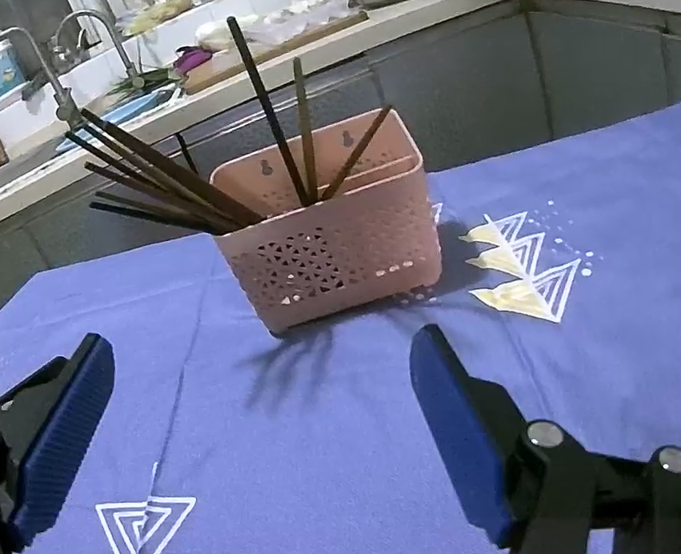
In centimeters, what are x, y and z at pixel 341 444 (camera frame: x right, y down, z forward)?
(0.3, 10.6, 30.0)

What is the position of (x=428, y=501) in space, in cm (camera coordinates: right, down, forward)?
(5.2, 12.5, 25.2)

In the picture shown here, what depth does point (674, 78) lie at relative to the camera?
1.859 feet

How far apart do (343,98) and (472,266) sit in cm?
57.2

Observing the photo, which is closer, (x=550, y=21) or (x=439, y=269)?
(x=439, y=269)

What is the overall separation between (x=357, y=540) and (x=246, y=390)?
6.02 inches

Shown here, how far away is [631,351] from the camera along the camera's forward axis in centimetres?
27.3

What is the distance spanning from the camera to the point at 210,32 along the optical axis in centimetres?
109.4

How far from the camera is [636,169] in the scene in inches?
15.91

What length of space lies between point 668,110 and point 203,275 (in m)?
0.57

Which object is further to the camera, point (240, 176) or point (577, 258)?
point (240, 176)

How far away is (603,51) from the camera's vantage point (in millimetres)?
692

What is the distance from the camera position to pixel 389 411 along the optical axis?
309 millimetres

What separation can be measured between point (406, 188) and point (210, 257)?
0.29m

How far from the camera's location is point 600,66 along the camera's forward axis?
2.370 ft

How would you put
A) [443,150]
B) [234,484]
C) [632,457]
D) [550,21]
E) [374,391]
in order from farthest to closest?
[443,150] → [550,21] → [374,391] → [234,484] → [632,457]

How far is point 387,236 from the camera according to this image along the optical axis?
13.97 inches

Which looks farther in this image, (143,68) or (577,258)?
(143,68)

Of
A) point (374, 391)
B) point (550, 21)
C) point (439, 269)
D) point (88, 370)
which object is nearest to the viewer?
point (88, 370)

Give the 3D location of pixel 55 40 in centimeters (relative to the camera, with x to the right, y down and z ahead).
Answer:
(-76.0, -63.3, 105.4)

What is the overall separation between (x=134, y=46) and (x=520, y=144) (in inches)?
39.94

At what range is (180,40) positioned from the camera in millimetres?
1154
